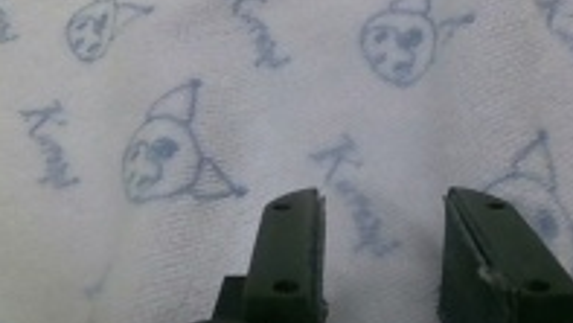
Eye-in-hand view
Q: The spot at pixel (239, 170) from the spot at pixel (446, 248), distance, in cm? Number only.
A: 5.2
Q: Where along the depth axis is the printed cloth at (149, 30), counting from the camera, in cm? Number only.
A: 16.8
